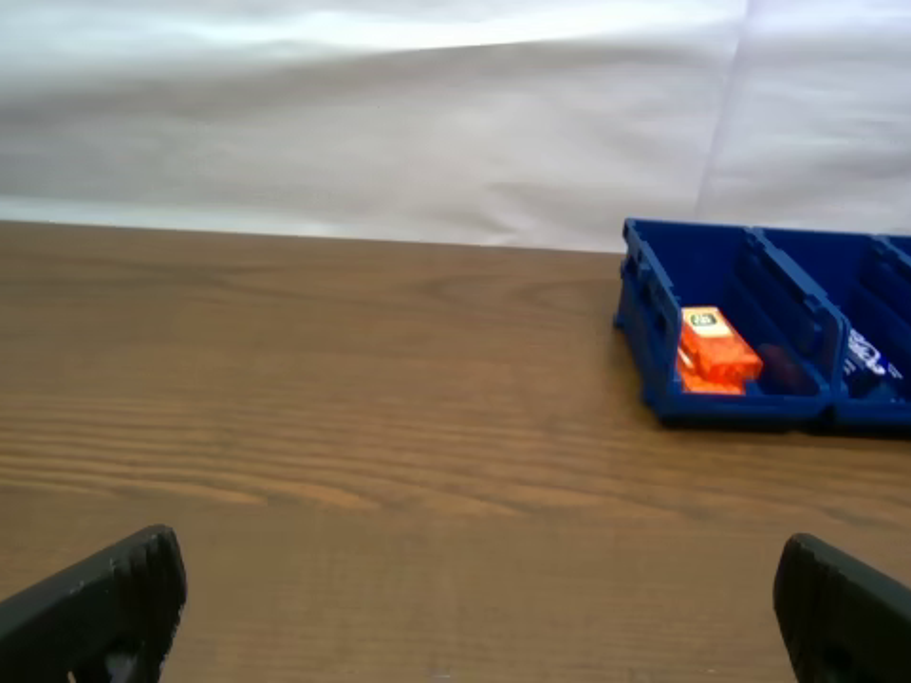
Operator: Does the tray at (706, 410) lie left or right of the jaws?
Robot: Right.
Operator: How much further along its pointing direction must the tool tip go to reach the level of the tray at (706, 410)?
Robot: ~0.251m.
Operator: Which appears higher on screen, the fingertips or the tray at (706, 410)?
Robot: The tray at (706, 410).
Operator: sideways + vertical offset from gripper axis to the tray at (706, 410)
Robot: 0.128m right and 0.127m down.
